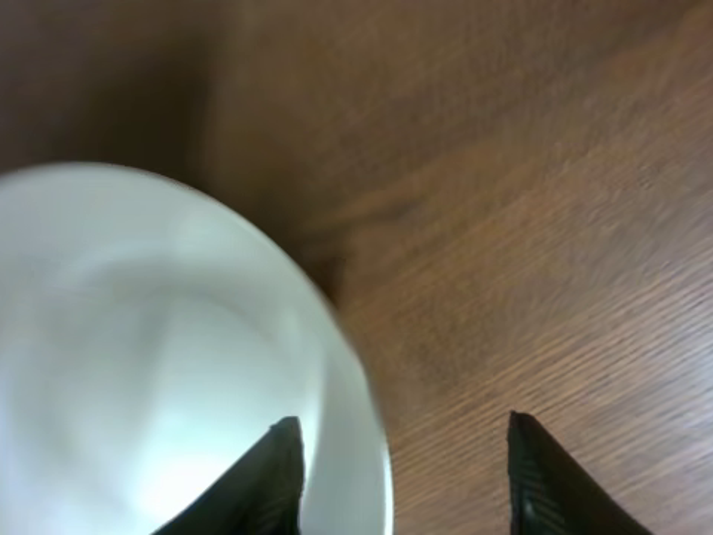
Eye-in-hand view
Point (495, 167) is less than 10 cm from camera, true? No.
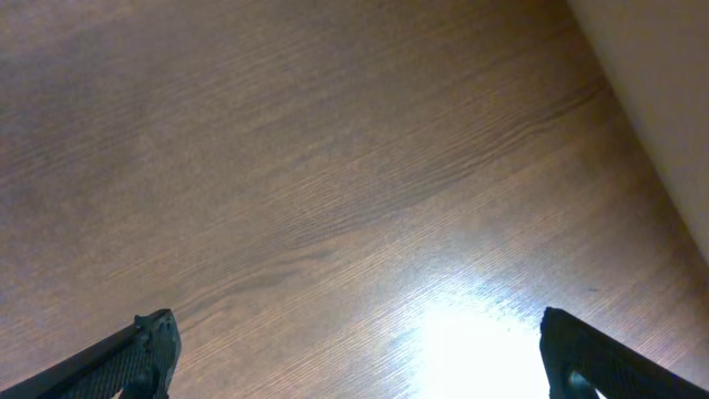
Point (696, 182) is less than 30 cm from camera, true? No.
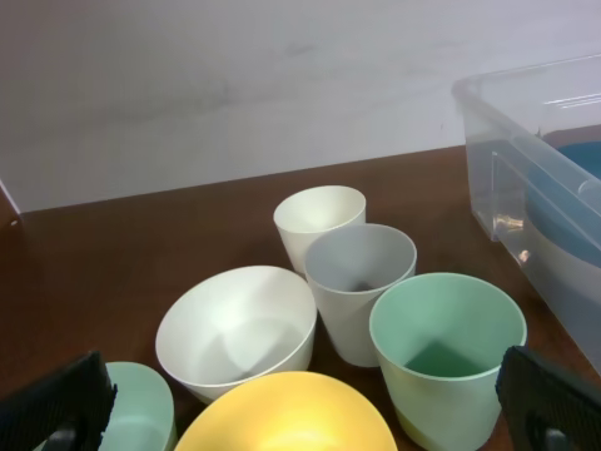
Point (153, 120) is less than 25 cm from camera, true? No.
